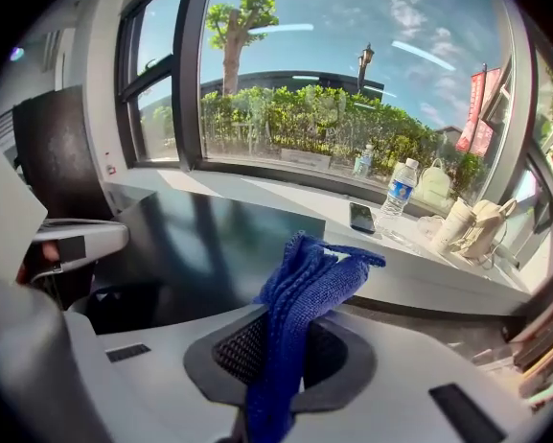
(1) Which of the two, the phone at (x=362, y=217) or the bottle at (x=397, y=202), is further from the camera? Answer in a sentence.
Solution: The phone is further.
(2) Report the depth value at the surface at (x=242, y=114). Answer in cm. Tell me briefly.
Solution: Somewhere near 65 centimetres.
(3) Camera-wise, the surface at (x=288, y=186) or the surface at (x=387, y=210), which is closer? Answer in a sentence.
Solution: It looks like the surface at (x=387, y=210) is nearer.
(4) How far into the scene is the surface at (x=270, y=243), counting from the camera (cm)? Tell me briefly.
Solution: Looks like 20 centimetres.
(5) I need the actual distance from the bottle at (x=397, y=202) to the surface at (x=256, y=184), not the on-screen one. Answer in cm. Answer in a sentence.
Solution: It comes to 52 centimetres.
